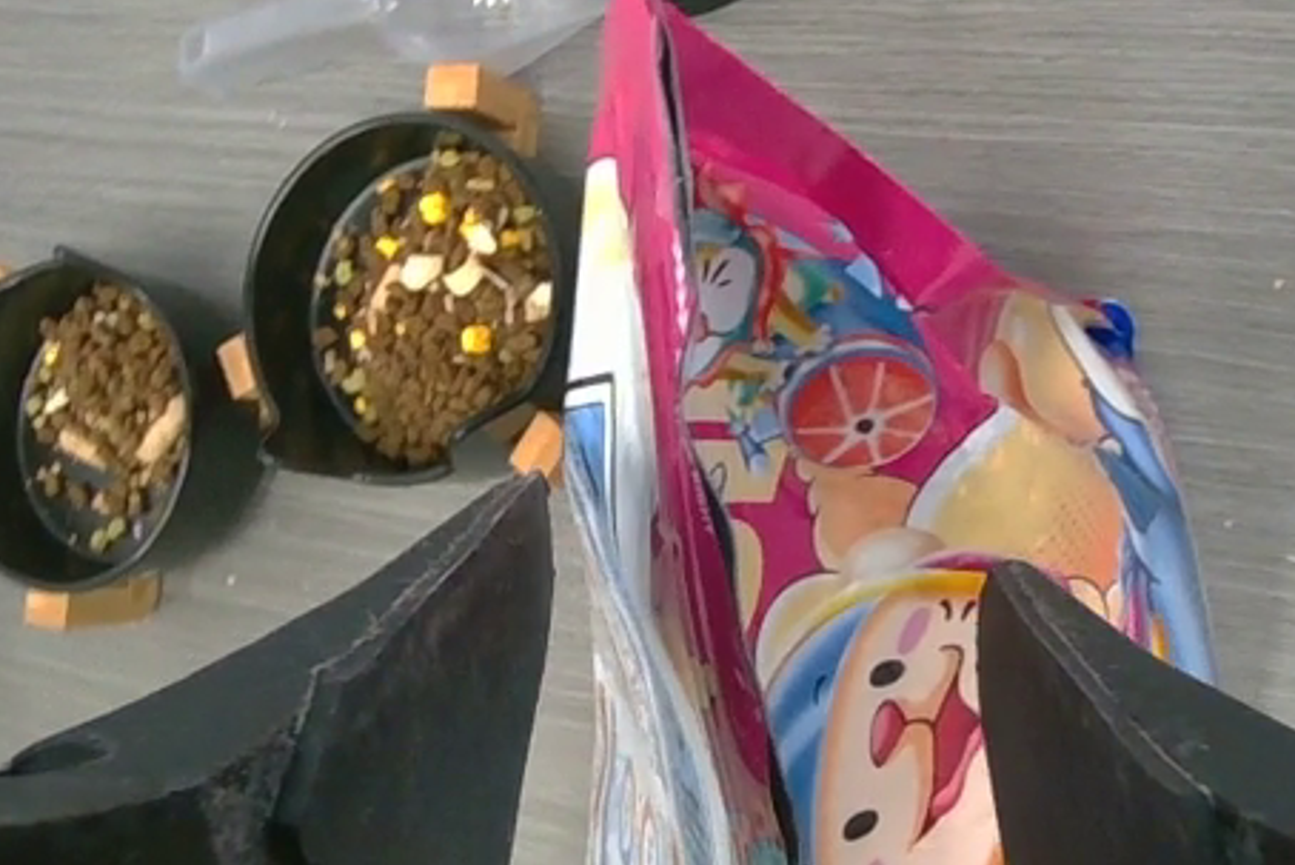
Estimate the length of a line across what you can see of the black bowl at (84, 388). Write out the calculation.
True size ≈ 12.7 cm
Edges: (56, 253), (123, 574)
Apparent size = √((123 − 56)² + (574 − 253)²) = 328 px
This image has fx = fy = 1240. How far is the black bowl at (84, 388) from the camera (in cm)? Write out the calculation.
Distance = focal length × true size ÷ apparent size = 1240 × 12.7 ÷ 328 = 48.0 cm
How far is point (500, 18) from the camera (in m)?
0.451
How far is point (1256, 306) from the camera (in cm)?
38.3
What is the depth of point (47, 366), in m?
0.498
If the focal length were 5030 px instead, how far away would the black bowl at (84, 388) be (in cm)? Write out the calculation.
Distance = focal length × true size ÷ apparent size = 5030 × 12.7 ÷ 328 = 194.8 cm
